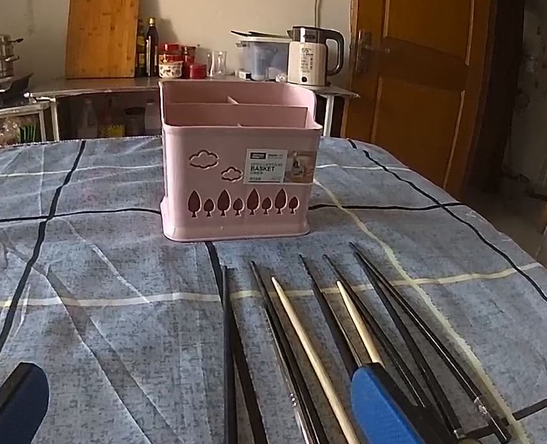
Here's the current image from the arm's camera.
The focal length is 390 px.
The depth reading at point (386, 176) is 0.598 m.
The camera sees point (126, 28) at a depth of 1.420 m.
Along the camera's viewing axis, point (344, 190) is 0.511 m out.
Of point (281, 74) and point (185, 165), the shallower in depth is point (185, 165).
